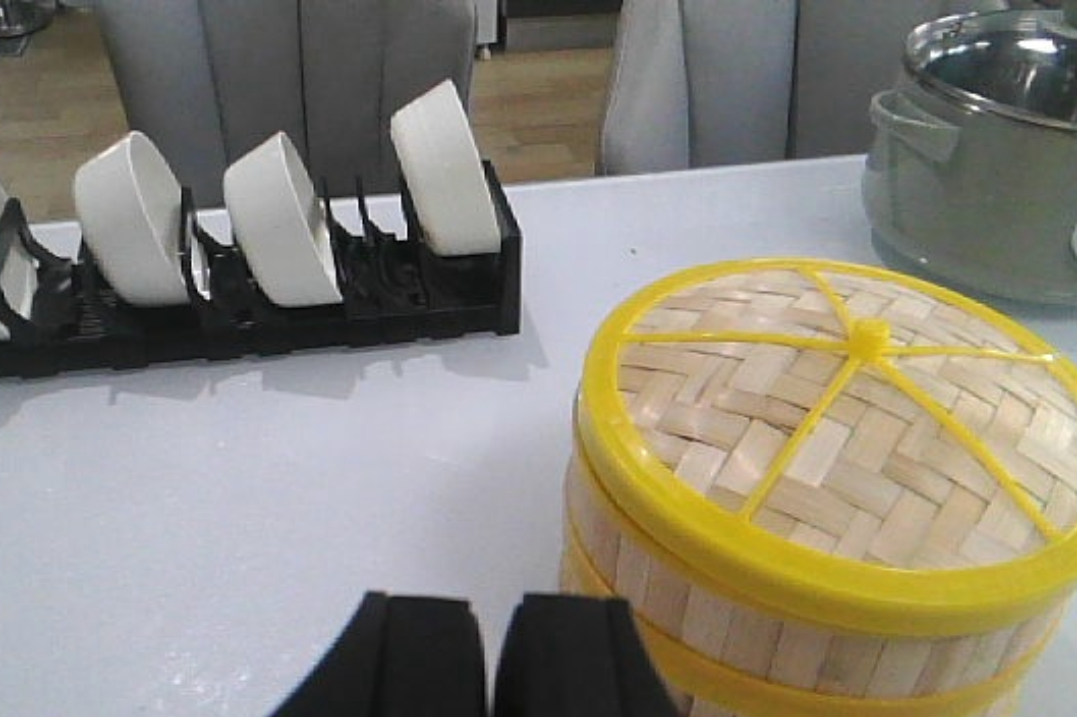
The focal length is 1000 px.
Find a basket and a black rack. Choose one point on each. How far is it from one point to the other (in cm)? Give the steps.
Basket: pixel (845, 489), depth ≈ 37.1 cm
Black rack: pixel (406, 294), depth ≈ 71.1 cm
Offset across the image ≈ 22.9 cm
Depth offset = 71.1 − 37.1 = 34.0 cm
Straight-line distance = √(offset across the image² + depth offset²) = √(22.9² + 34.0²) = 41.0 cm
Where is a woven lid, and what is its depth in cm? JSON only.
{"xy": [854, 449], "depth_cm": 38.2}
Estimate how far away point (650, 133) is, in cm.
97.5
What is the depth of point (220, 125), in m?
1.439
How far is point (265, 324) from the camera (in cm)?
67.3
